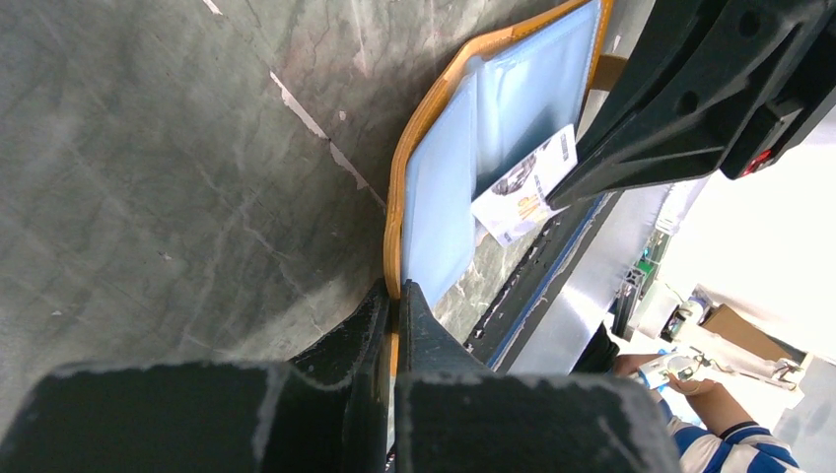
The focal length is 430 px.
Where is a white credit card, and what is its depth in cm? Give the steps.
Location: (509, 209)
Edges: (487, 228), (577, 156)
Apparent span = √((577 - 487)² + (228 - 156)²) = 115 px
Actual span ≈ 5.5 cm
Distance = focal length · actual span / apparent span = 430 · 5.5 / 115 = 20.6 cm
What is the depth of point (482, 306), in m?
0.276
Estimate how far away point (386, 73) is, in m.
0.127
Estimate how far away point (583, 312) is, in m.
0.568
